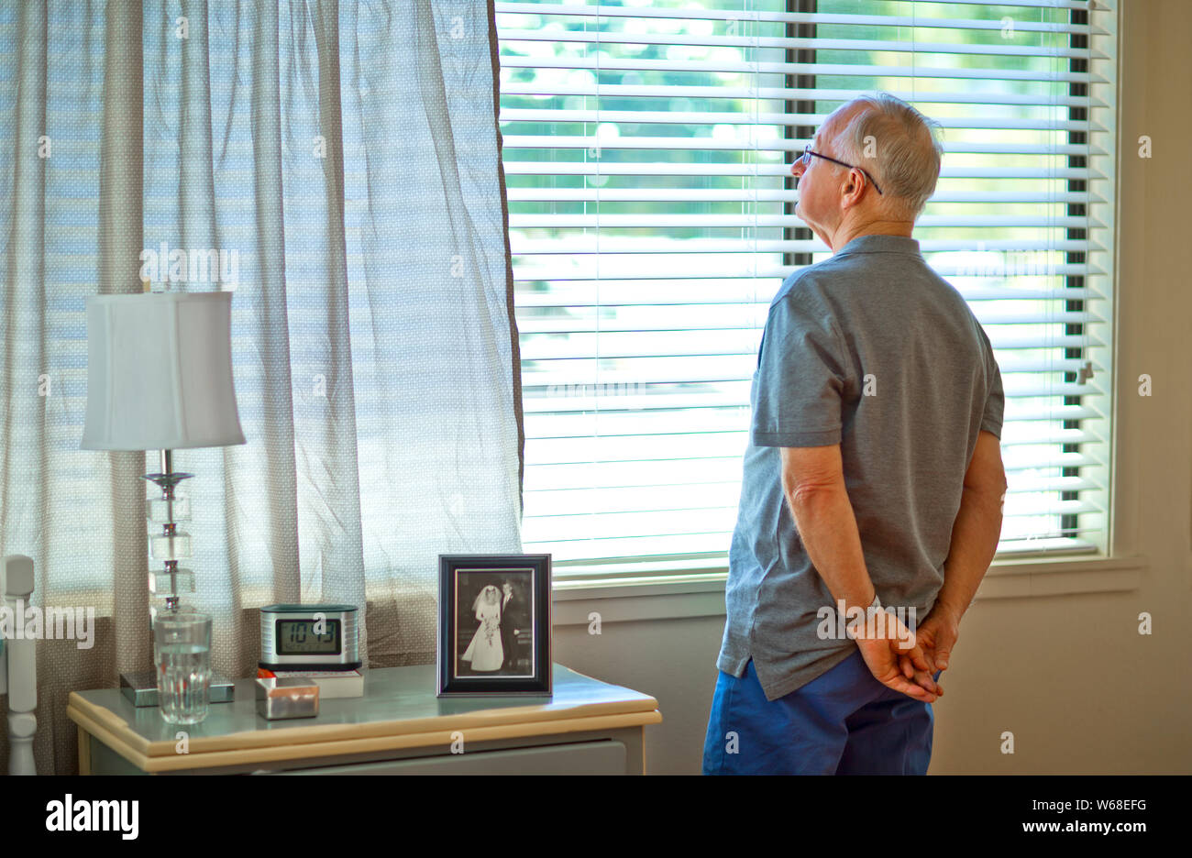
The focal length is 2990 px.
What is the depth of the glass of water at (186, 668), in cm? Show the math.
Opposite edges: (182, 610), (182, 725)
Physical size ≈ 17.3 cm
Size in the image = 725 - 610 = 115 px
Distance from the camera = focal length × physical size / size in the image = 2990 × 17.3 / 115 = 449.8 cm
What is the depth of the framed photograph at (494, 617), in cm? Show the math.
Opposite edges: (494, 555), (494, 695)
Physical size ≈ 22.0 cm
Size in the image = 695 - 555 = 140 px
Distance from the camera = focal length × physical size / size in the image = 2990 × 22.0 / 140 = 469.9 cm
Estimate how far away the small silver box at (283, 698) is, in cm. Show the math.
Opposite edges: (255, 698), (319, 698)
Physical size ≈ 9.6 cm
Size in the image = 319 - 255 = 64 px
Distance from the camera = focal length × physical size / size in the image = 2990 × 9.6 / 64 = 448.5 cm
